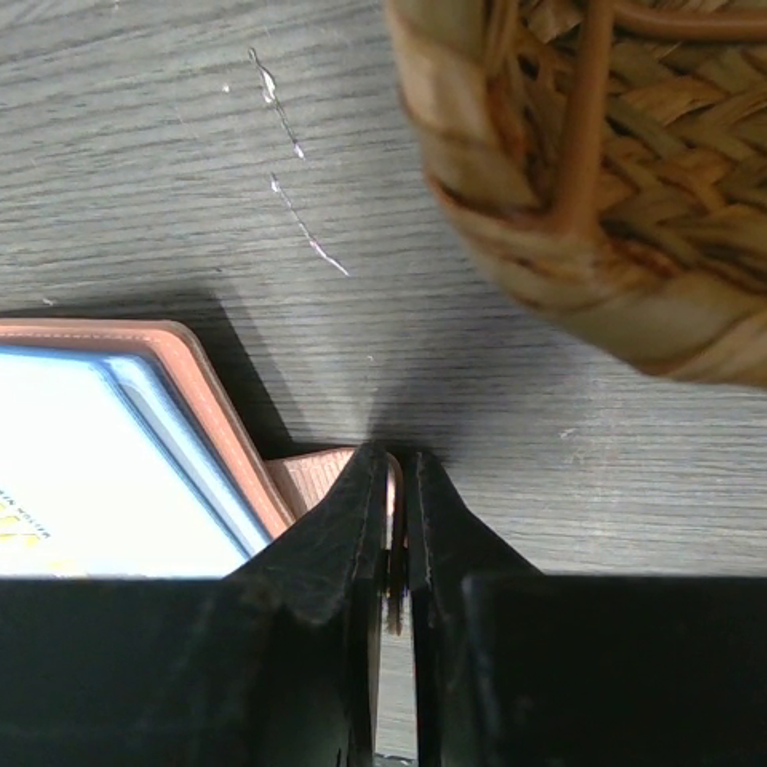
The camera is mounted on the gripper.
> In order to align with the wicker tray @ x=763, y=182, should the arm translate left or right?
That's right.
